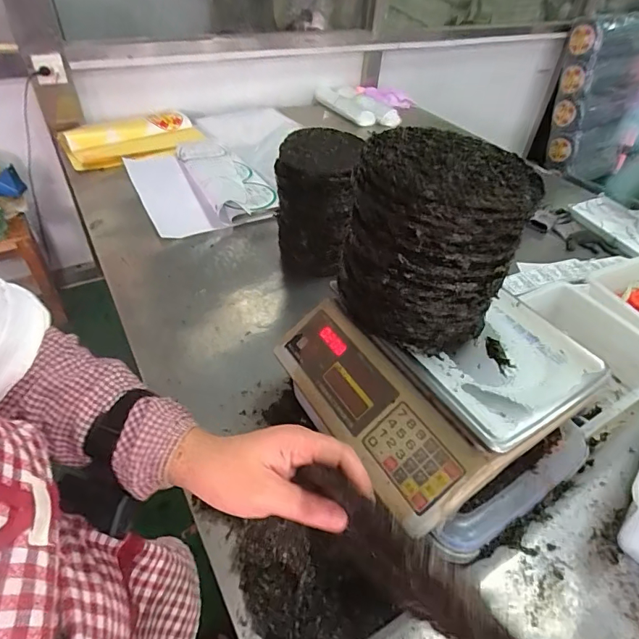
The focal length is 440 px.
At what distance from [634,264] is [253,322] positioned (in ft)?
3.115

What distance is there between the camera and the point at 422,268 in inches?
19.03

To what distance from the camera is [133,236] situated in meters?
1.173

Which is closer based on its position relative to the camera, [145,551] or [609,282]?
[145,551]

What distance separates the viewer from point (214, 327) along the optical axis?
0.948 meters

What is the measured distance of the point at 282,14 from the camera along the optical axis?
2293 millimetres

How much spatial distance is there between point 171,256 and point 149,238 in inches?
4.34

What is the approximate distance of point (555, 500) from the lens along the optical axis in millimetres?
572

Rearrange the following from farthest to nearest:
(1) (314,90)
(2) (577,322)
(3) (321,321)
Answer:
(1) (314,90)
(2) (577,322)
(3) (321,321)

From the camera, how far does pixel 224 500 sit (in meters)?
0.322

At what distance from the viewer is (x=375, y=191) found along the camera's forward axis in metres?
0.481

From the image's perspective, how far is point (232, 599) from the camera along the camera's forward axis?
599 millimetres

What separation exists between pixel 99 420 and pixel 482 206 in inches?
15.68

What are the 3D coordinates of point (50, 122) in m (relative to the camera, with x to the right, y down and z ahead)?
(-0.941, -0.690, 1.521)

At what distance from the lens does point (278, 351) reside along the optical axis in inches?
26.59

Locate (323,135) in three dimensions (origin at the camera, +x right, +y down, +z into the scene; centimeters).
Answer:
(0.9, -43.1, 101.1)

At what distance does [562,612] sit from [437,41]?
105.42 inches

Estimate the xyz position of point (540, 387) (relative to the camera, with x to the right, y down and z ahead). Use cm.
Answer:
(26.8, 8.1, 53.4)

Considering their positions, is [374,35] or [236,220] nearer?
[236,220]

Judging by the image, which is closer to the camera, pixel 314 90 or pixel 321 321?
pixel 321 321

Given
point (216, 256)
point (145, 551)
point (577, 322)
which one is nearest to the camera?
point (145, 551)

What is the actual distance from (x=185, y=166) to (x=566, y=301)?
1.179m

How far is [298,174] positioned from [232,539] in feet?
2.240
